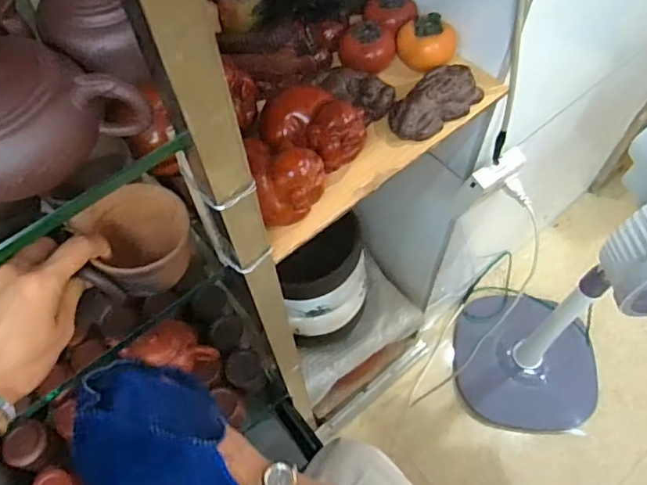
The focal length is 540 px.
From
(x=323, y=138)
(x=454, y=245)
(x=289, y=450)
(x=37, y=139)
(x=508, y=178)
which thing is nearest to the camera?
(x=37, y=139)

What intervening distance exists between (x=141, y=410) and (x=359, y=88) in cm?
35.2

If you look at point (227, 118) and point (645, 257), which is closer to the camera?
point (227, 118)

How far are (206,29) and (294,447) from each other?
0.704m

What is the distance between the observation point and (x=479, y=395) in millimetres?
1166

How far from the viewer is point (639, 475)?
1.090 meters

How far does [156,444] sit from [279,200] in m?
0.218

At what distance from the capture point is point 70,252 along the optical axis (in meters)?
0.377

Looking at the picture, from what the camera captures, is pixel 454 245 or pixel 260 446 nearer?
pixel 260 446

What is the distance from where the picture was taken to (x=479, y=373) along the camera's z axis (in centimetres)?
117.7

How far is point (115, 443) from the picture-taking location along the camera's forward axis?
41.1cm

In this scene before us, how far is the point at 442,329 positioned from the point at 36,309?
3.251ft

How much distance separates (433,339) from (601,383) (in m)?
0.388

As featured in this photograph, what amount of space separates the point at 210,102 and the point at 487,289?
3.694ft

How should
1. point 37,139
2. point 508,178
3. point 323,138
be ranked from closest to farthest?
point 37,139
point 323,138
point 508,178

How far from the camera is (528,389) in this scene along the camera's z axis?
1177 mm

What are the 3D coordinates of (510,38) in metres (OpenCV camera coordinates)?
(0.182, -0.198, 0.521)

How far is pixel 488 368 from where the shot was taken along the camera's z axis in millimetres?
1178

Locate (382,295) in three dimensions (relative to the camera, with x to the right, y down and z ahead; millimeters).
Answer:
(112, 100, 1021)

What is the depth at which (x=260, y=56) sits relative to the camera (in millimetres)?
534

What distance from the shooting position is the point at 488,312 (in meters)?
1.231

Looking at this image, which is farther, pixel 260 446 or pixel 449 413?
pixel 449 413

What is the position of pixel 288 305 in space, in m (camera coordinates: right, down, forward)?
(-0.055, 0.099, 0.840)
